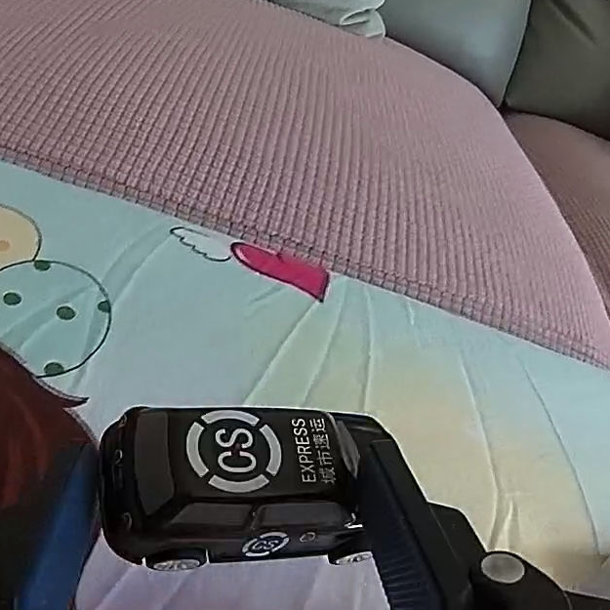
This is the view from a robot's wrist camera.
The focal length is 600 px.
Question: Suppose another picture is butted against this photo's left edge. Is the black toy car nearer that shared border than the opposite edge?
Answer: yes

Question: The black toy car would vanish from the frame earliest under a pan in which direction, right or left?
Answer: right

